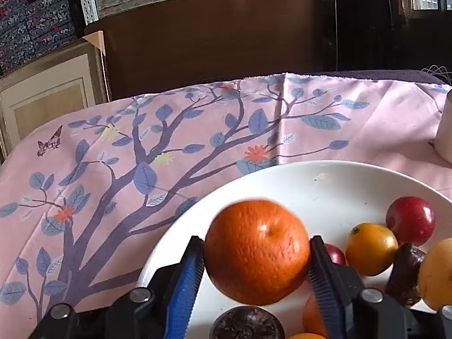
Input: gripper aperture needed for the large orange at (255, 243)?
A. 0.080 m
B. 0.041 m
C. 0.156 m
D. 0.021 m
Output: B
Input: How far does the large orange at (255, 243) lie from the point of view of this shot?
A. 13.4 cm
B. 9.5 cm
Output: B
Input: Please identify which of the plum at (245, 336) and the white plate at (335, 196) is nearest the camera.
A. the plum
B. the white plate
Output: A
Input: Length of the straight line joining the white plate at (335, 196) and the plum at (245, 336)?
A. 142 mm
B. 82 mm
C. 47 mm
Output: A
